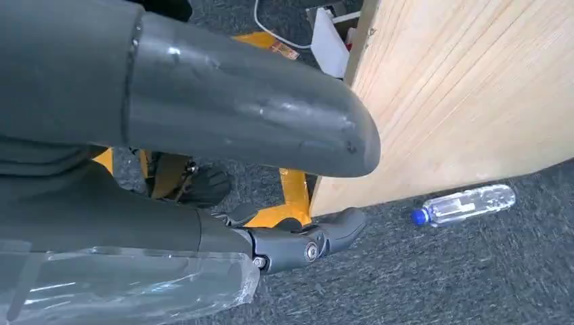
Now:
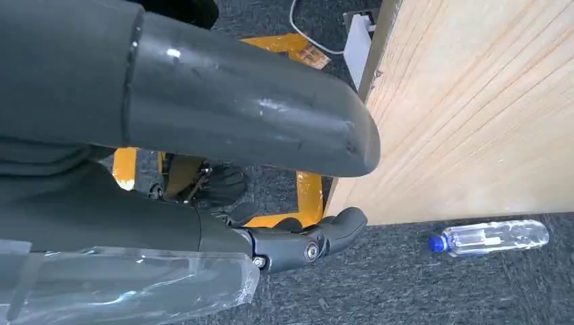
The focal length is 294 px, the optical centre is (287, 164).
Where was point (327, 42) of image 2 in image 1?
[294, 37]
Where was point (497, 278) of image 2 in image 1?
[475, 241]
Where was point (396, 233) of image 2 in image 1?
[381, 212]
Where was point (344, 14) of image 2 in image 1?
[307, 10]
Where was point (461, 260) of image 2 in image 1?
[443, 229]
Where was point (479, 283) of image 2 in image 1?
[460, 248]
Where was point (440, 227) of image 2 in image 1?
[420, 201]
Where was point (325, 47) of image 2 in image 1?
[292, 42]
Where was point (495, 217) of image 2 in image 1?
[468, 185]
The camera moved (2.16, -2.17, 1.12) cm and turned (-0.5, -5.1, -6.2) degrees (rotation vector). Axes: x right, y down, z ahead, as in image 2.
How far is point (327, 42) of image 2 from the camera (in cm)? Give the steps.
Match in image 1: (294, 37)
Lens distortion: small
With the camera's turn undone = (294, 37) rotated by (0.5, 5.1, 6.2) degrees = (334, 36)
Parallax in x = 334 - 327 = 7 px, too small to triangulate
Depth: about 84.4 cm
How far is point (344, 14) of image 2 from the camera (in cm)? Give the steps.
Match in image 1: (307, 10)
Lens distortion: small
With the camera's turn undone = (307, 10) rotated by (0.5, 5.1, 6.2) degrees = (351, 9)
Parallax in x = 351 - 344 = 7 px, too small to triangulate
Depth: about 86.8 cm
